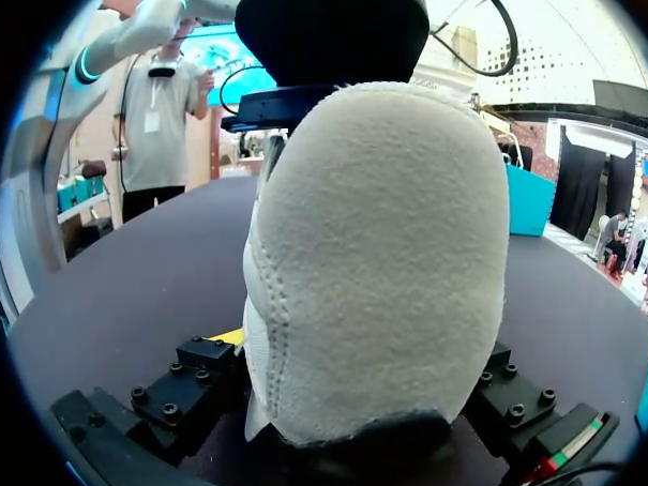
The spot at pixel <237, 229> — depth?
30.6 centimeters.

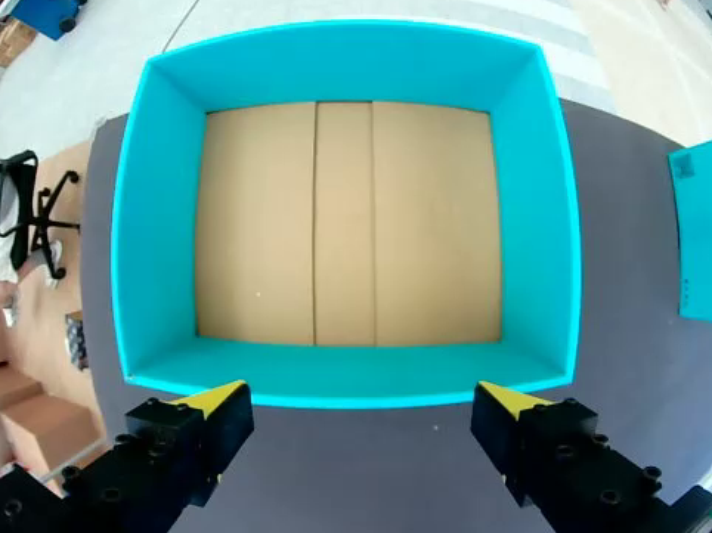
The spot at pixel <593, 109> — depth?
33.3 centimeters.

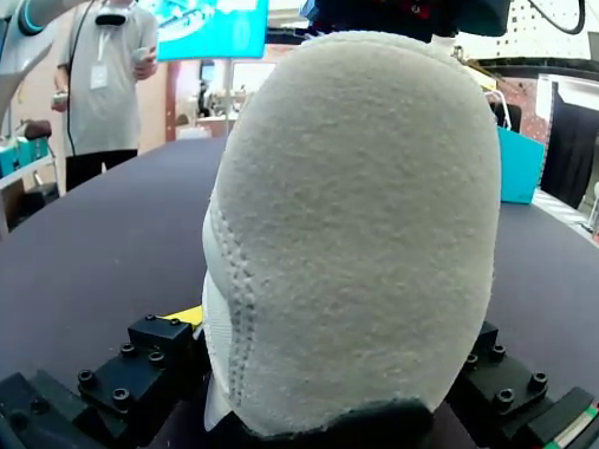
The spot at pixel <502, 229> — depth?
25.6 centimeters.

